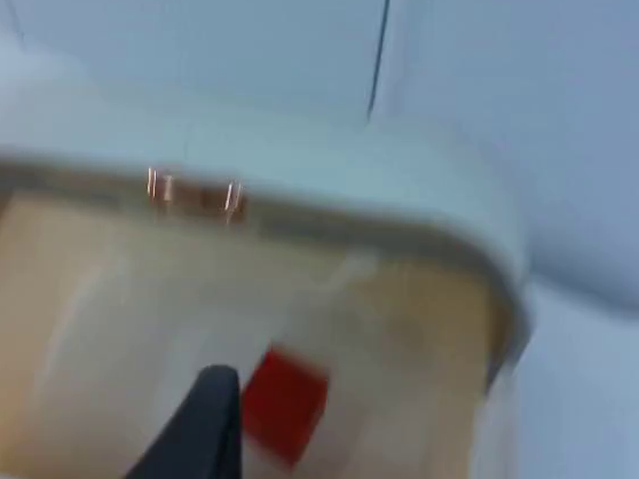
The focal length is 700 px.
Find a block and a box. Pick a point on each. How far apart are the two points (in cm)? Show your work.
Block: at (284, 403), depth ~ 49.7 cm
Box: at (227, 308), depth ~ 57.4 cm
Gap in the image plane ~ 7.4 cm
Depth gap = 57.4 - 49.7 = 7.7 cm
Total distance = sqrt(gap in the image plane**2 + depth gap**2) = sqrt(7.4**2 + 7.7**2) = 10.7 cm
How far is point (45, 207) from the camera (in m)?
0.505
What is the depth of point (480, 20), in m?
0.475
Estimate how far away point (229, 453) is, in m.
0.092
